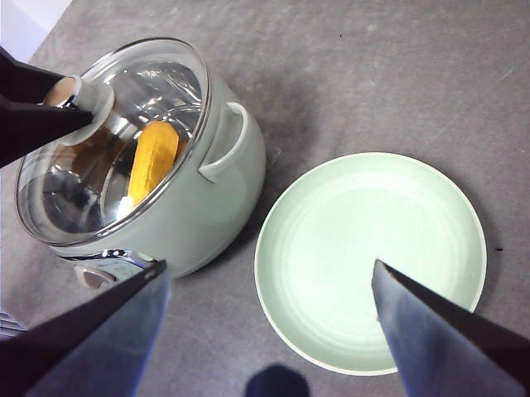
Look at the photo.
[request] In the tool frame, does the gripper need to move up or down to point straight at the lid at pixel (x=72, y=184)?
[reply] down
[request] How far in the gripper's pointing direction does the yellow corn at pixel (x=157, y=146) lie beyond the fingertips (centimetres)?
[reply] 29.8
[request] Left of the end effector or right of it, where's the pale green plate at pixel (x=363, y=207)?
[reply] right
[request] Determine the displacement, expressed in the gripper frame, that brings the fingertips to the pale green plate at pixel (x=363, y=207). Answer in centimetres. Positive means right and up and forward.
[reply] (9.1, -7.0, 22.4)
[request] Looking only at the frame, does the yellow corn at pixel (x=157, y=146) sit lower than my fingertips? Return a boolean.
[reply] false
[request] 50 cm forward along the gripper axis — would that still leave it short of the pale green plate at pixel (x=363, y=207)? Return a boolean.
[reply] false
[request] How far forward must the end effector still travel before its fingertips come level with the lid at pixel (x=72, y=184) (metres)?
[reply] 0.294
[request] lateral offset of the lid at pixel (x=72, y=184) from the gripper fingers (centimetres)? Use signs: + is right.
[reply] -22.9
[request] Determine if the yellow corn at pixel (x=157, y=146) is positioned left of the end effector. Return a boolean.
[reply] true
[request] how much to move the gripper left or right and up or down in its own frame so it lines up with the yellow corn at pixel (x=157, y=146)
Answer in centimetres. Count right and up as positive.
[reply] (-12.8, -2.7)
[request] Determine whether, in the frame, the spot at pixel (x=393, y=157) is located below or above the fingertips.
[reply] above
